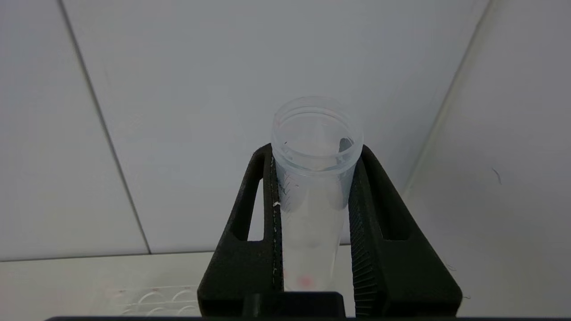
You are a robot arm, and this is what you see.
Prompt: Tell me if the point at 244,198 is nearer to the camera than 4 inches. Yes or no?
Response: no

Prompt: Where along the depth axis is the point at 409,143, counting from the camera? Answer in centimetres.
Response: The point at 409,143 sits about 39.7 centimetres away.

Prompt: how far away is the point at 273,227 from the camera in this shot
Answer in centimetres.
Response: 11.9 centimetres.

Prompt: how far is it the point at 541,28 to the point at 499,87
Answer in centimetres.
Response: Roughly 5.9 centimetres in a straight line.

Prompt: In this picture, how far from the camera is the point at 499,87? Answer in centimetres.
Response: The camera is 29.7 centimetres from the point at 499,87.

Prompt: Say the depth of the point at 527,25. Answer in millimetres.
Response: 267 millimetres, roughly.

